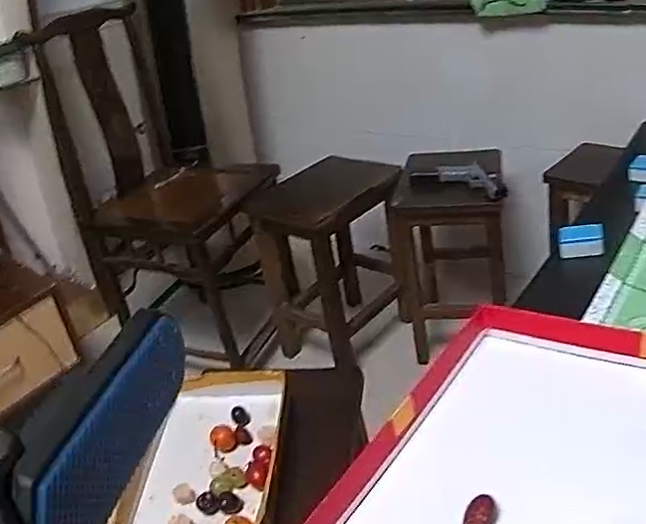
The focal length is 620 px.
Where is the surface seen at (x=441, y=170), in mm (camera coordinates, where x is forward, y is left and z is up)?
(1442, -282, 217)

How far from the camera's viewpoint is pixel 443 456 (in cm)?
36.4

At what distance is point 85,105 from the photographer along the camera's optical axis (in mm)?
1508

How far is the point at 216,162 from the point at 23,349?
84.4 cm

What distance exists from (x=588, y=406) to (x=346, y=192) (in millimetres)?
1145

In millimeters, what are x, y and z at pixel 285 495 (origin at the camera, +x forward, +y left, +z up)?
(692, 53, -277)

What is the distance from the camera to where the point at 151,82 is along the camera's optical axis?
1716 millimetres

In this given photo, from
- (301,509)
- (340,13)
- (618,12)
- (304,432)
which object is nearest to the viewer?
(301,509)

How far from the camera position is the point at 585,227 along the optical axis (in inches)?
21.39

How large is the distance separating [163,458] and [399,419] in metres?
0.501

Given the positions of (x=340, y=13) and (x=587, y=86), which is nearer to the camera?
(x=587, y=86)

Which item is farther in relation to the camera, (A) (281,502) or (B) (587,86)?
(B) (587,86)

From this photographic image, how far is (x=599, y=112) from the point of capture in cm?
144.7

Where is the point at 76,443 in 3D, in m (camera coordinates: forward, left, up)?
(0.083, 0.037, -0.028)

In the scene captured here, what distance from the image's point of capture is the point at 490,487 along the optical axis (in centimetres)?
33.4

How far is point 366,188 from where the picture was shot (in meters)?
1.471

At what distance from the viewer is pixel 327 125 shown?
1.990 m

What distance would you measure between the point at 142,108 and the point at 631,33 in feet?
4.552

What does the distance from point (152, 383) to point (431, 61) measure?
1702 mm

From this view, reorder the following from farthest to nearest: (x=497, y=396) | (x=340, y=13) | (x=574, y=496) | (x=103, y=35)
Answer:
(x=340, y=13), (x=103, y=35), (x=497, y=396), (x=574, y=496)

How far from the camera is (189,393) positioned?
0.870 m

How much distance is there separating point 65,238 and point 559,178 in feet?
4.975

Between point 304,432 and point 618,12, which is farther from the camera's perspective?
point 618,12
